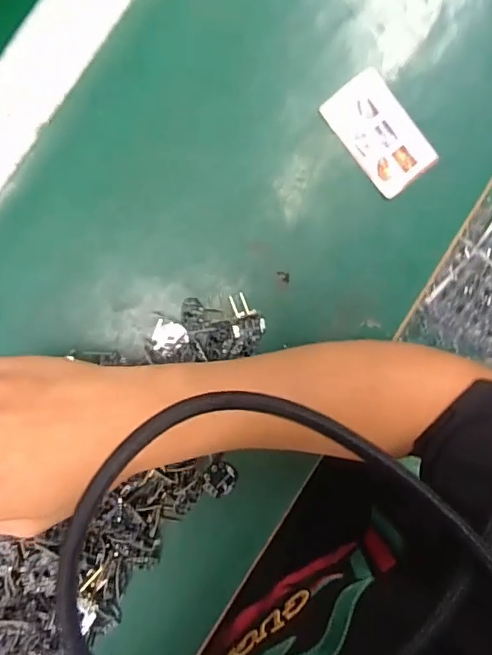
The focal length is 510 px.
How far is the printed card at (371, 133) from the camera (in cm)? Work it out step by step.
Endpoints: (343, 85), (415, 179)
True size ≈ 8.8 cm
Size in the image = √((415 - 343)² + (179 - 85)²) = 118 px
Depth = focal length · true size / size in the image = 510 · 8.8 / 118 = 38.0 cm
